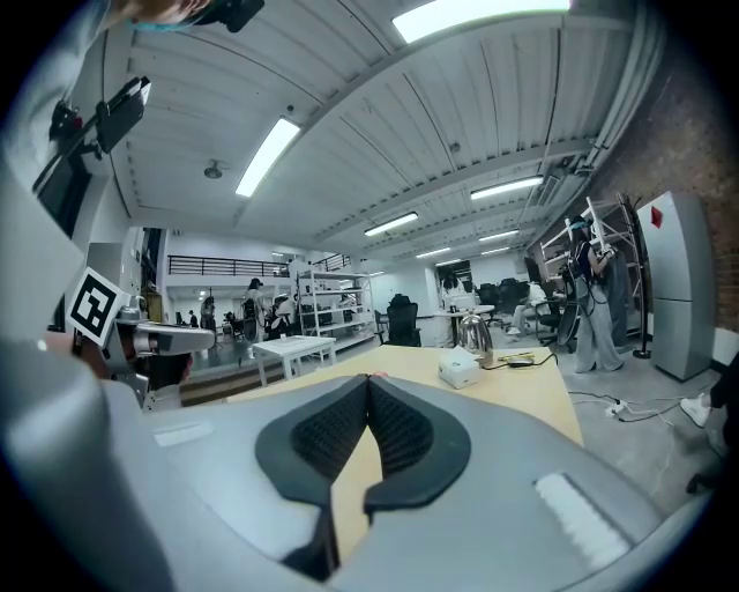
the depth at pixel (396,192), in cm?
Its depth is about 276.8 cm.

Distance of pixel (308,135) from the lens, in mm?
Approximately 1267 mm.

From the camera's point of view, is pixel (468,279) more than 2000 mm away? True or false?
True.

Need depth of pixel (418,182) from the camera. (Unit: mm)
Estimated at 2503 mm.

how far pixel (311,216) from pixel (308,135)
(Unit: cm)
Just about 201.2 cm.

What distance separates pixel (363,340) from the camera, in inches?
About 168.9 in from the camera.

